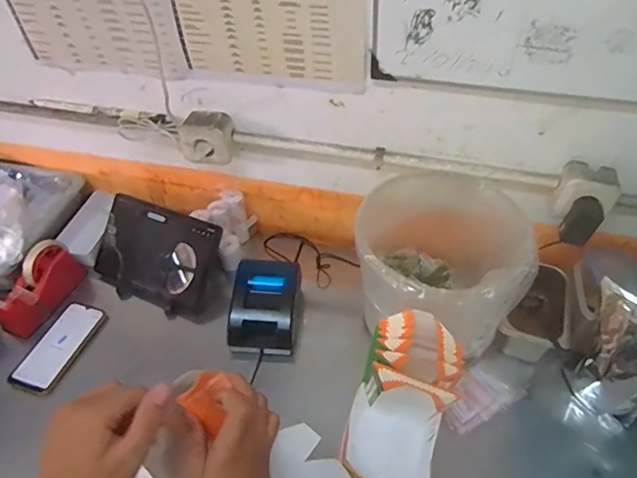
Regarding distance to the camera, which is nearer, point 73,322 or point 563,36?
point 563,36

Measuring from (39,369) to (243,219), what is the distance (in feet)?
1.447

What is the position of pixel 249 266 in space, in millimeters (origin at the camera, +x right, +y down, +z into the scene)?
(-125, 50, 895)

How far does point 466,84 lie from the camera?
2.293 ft

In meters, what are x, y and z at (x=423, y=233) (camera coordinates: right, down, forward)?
(0.193, -0.011, 0.885)

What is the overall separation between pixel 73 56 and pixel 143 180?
282 mm

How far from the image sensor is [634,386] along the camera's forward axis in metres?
0.697

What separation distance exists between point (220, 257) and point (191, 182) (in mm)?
175

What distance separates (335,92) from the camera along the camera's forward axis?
773mm

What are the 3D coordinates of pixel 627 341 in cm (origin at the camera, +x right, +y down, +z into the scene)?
(45.7, 15.2, 69.9)

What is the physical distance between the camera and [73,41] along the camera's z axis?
81.5cm

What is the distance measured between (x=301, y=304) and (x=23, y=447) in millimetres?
504

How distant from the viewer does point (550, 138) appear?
2.391ft

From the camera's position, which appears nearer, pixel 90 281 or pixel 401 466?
pixel 401 466

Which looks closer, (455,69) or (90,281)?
(455,69)

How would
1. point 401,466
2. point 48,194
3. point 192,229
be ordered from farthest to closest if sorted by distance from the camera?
point 48,194
point 192,229
point 401,466

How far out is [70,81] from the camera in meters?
0.884

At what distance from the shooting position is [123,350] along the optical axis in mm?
927

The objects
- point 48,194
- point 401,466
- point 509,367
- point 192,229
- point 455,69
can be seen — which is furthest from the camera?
point 48,194

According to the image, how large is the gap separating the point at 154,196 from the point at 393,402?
70.2 cm

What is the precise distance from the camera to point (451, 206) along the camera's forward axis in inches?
33.17

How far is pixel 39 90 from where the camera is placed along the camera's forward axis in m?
0.937

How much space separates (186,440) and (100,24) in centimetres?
65.6
